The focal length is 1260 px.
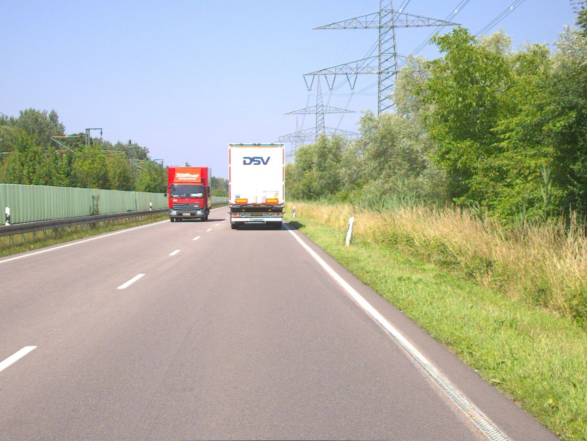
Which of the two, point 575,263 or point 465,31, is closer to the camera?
point 575,263

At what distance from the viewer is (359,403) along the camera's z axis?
31.0ft

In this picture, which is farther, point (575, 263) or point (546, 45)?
point (546, 45)

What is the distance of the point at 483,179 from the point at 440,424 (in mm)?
29618

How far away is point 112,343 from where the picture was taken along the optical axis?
13.2 meters

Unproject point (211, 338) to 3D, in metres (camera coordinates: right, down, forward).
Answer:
(-0.90, 1.29, 13.81)

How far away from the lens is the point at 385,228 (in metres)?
42.5

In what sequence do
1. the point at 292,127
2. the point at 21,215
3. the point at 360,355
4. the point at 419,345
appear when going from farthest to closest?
the point at 292,127
the point at 21,215
the point at 419,345
the point at 360,355

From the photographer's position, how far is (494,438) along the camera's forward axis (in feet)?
26.7

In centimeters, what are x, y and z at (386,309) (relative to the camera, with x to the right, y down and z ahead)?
(129, 122, 1737)

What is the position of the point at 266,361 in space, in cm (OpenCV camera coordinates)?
(-25, 131, 1175)

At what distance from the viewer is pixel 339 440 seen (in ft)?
26.1

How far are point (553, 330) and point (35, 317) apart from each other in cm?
644

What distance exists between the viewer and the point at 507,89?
4351 centimetres

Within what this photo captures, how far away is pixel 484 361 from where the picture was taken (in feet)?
37.8

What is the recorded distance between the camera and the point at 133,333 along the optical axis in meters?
14.2

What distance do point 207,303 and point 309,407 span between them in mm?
9090

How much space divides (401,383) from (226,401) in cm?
171

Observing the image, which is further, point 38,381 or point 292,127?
point 292,127

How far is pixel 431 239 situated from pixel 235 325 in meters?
16.3

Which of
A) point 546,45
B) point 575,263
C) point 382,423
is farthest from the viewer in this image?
point 546,45

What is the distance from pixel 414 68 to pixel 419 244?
32773 mm

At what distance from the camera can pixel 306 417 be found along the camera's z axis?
8.87 metres
